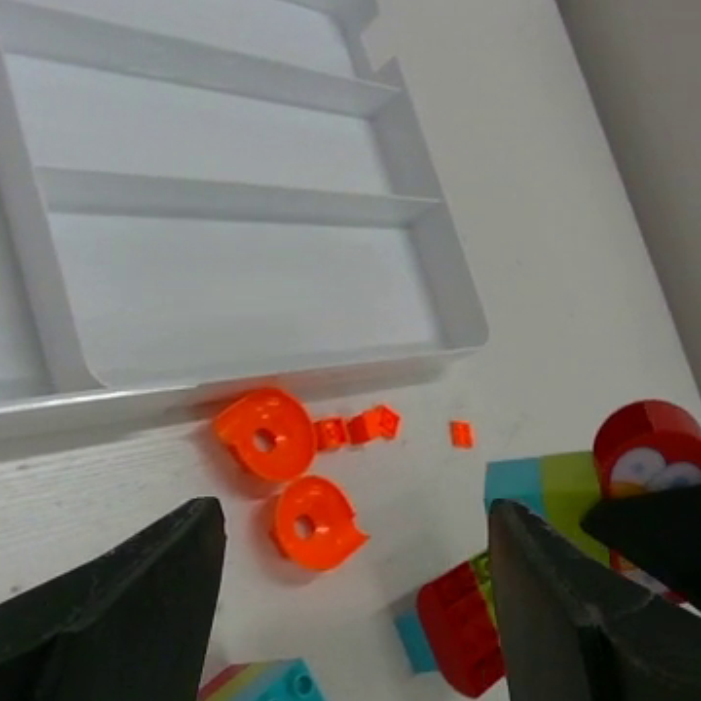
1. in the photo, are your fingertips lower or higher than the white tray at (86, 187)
lower
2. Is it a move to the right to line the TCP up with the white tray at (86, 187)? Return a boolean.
false
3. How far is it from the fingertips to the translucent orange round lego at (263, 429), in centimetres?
24 centimetres
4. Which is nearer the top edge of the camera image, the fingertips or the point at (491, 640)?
the fingertips
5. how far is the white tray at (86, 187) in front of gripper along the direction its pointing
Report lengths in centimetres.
21 centimetres
